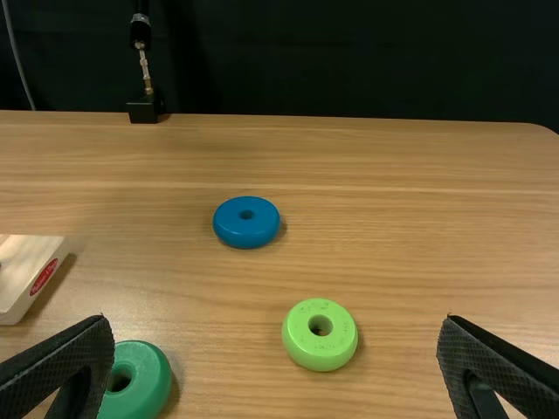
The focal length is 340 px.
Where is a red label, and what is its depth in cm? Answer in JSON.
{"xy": [44, 277], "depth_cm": 28.1}
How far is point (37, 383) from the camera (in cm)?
6.7
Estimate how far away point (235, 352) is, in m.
0.243
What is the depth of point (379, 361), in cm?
23.9
